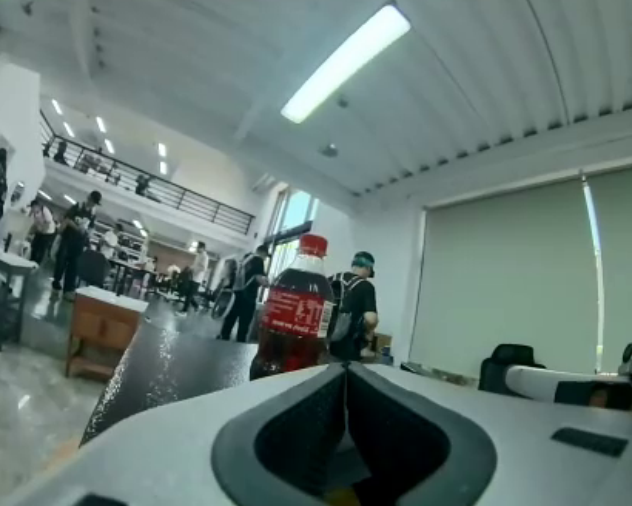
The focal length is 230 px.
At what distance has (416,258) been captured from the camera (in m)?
2.332

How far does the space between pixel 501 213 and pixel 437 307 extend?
112.6 cm

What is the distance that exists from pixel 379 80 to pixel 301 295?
1.915 meters

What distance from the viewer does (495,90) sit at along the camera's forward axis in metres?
1.205

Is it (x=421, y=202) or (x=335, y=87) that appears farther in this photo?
(x=421, y=202)

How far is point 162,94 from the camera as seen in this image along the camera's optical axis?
1942 mm

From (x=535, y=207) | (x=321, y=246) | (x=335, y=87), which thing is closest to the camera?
(x=321, y=246)

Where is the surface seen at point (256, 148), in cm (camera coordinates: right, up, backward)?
(-69.3, 119.3, -251.4)

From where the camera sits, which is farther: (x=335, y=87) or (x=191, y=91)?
(x=191, y=91)

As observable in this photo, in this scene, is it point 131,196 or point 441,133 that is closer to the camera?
point 441,133

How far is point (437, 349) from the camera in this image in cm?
199.1

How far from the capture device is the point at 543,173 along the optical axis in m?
1.399

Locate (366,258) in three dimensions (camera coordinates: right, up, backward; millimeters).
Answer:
(395, -43, -1805)

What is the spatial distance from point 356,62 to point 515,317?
225.3 centimetres

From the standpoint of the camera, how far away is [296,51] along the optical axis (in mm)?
1355

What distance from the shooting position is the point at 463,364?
1766 millimetres

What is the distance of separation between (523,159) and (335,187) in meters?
2.196

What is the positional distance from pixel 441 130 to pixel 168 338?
7.650ft

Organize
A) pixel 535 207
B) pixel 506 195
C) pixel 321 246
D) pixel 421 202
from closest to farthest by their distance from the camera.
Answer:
pixel 321 246 → pixel 535 207 → pixel 506 195 → pixel 421 202

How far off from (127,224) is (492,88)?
219.07 inches

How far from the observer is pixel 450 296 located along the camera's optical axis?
2.033m

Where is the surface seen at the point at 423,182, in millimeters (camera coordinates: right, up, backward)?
(1189, 786, -2372)

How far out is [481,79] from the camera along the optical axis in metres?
1.175
